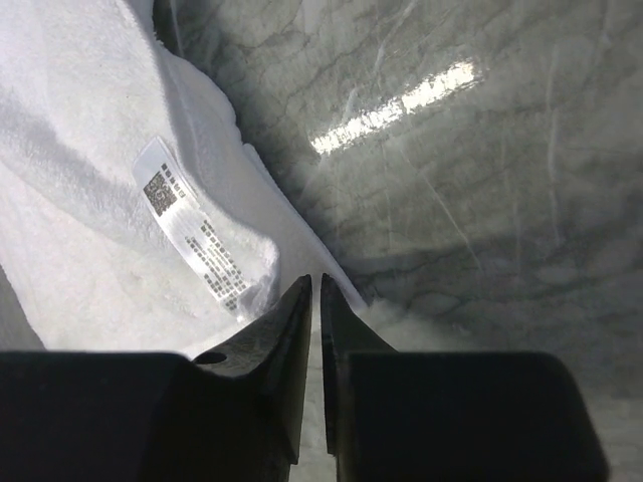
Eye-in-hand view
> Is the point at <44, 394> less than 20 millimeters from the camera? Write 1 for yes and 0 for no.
0
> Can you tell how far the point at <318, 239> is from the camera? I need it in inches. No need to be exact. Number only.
6
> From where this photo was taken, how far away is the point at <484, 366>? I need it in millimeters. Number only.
33
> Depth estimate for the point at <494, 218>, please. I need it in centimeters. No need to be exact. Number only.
11
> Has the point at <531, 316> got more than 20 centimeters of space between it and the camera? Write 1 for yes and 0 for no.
0
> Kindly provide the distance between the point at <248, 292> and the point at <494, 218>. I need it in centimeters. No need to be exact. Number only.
11
